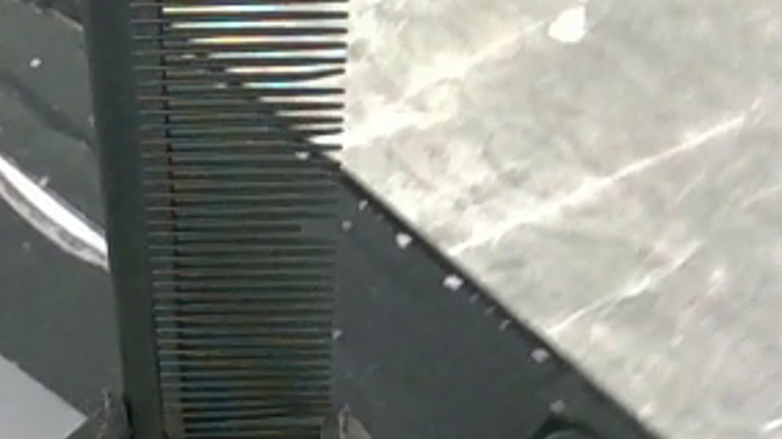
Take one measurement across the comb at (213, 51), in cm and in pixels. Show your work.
Physical size ≈ 2.7 cm
Edge pixels: (89, 51), (346, 51)
Size in the image = 346 - 89 = 257 px
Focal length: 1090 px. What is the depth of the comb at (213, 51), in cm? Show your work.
Distance = focal length × physical size / size in the image = 1090 × 2.7 / 257 = 11.5 cm
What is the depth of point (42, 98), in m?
0.325
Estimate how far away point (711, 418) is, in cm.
34.8
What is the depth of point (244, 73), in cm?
11.5
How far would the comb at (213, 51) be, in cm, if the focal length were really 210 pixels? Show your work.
Distance = focal length × physical size / size in the image = 210 × 2.7 / 257 = 2.2 cm
